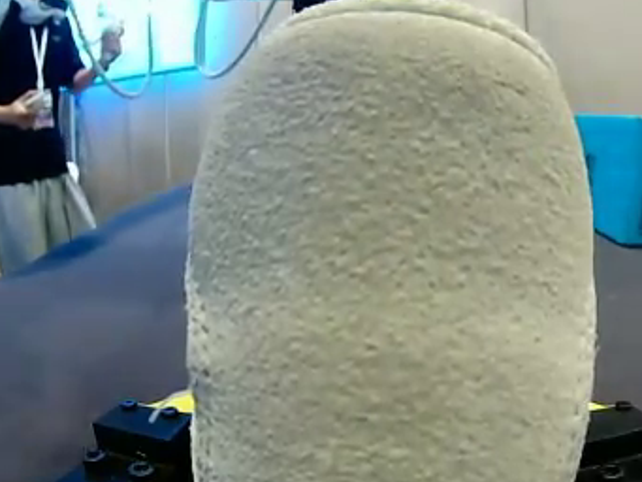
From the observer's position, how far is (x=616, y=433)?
0.059 m

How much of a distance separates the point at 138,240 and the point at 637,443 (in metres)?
0.450

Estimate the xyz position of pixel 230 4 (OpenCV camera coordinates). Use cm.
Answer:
(-51.2, -121.7, 177.2)

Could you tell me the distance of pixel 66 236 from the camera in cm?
116.3

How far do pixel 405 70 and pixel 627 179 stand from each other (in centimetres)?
41.1

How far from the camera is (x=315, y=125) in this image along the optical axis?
0.053 m

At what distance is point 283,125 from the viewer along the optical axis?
5.5cm

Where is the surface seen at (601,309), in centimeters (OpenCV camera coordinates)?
(18.7, 4.8, 21.6)

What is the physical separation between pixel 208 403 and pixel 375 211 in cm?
3.7

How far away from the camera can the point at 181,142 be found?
1949 mm

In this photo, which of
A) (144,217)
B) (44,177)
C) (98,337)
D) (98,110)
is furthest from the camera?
(98,110)

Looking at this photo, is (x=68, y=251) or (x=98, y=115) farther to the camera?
(x=98, y=115)

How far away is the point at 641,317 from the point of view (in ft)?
0.647

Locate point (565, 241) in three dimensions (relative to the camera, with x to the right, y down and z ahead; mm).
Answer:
(35, 0, 50)

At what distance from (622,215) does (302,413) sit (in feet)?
1.424

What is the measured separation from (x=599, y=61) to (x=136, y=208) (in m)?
1.992

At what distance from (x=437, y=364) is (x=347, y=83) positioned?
0.039 m

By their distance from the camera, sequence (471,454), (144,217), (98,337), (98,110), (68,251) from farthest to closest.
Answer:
(98,110) → (144,217) → (68,251) → (98,337) → (471,454)

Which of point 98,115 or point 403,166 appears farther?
point 98,115

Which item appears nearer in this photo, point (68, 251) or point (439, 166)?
point (439, 166)

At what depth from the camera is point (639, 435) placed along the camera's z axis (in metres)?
0.056

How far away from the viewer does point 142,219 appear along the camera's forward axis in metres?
0.505

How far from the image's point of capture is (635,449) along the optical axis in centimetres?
5.6
